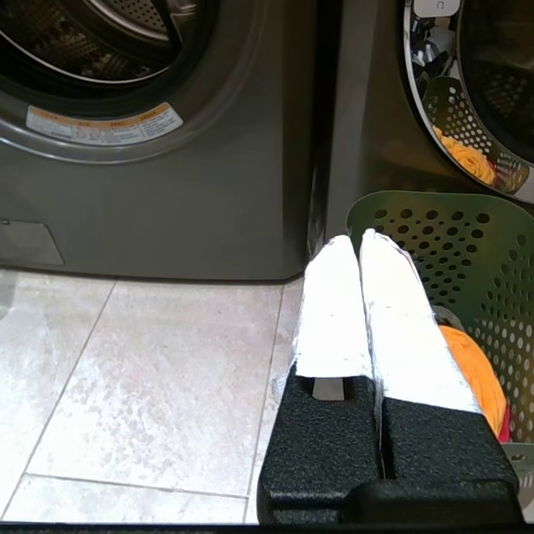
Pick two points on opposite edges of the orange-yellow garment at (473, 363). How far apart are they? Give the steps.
Actual span ≈ 14.6 cm
Opposite edges: (455, 329), (503, 419)
Apparent span = √((503 − 455)² + (419 − 329)²) = 102 px
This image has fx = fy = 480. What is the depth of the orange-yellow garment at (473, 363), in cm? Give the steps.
Depth = focal length × actual span ÷ apparent span = 480 × 14.6 ÷ 102 = 68.7 cm
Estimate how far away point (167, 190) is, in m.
0.79
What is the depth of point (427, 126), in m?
0.66
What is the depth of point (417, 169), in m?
0.73
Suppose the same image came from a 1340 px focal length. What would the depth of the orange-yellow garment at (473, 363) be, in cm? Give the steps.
Depth = focal length × actual span ÷ apparent span = 1340 × 14.6 ÷ 102 = 191.8 cm
